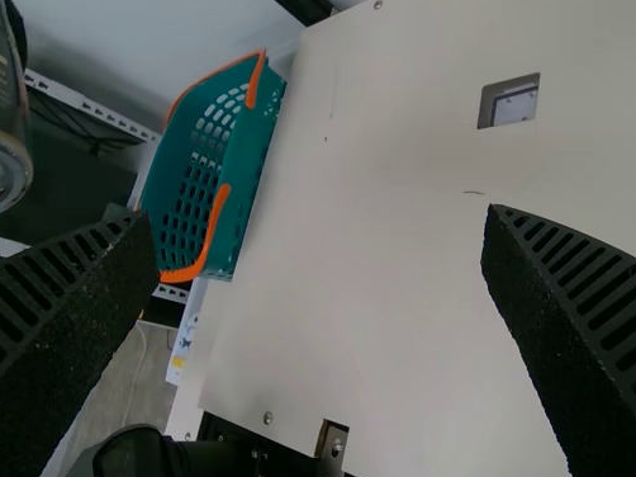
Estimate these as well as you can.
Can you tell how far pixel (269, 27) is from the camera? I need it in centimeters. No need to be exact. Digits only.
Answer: 91
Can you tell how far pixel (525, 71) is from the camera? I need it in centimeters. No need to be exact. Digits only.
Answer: 47
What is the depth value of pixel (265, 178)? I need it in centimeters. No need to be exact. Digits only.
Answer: 75
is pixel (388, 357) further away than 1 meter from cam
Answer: no
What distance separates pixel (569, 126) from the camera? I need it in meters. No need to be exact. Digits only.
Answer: 0.42
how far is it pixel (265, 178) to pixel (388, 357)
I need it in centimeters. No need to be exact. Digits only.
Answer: 36
